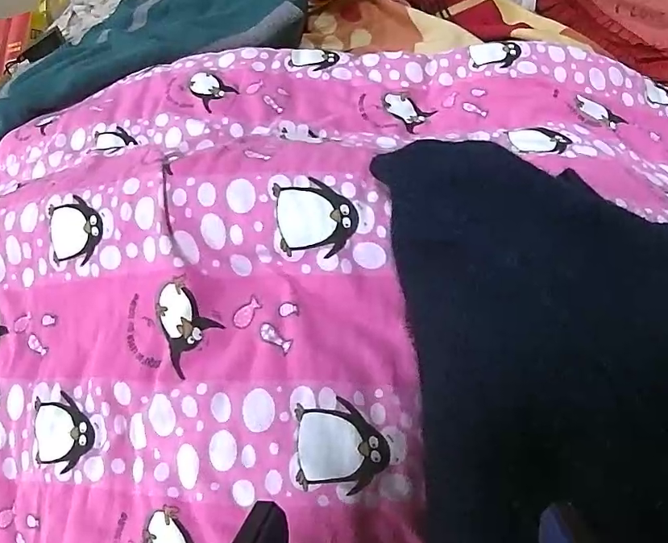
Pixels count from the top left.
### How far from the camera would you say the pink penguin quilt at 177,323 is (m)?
roughly 0.291 m

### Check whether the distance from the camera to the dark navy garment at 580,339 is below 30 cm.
yes

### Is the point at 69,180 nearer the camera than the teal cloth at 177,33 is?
yes

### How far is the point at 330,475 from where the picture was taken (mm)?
roughly 241 mm

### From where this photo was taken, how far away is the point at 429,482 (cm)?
roughly 20.2 cm

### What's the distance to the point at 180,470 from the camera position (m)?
roughly 0.252 m

